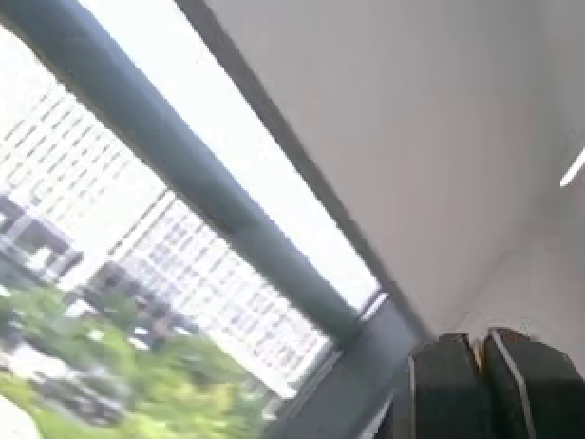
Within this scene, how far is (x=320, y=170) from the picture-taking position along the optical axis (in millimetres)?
1348

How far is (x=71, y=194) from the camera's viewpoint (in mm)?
1479

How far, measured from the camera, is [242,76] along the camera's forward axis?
124.0 cm

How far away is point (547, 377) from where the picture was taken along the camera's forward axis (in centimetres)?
7.3

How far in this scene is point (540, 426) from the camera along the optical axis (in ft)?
0.218

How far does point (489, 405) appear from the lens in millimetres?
75

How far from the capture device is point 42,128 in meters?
1.431

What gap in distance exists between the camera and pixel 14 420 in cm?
64.9

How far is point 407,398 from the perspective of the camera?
2.98 inches
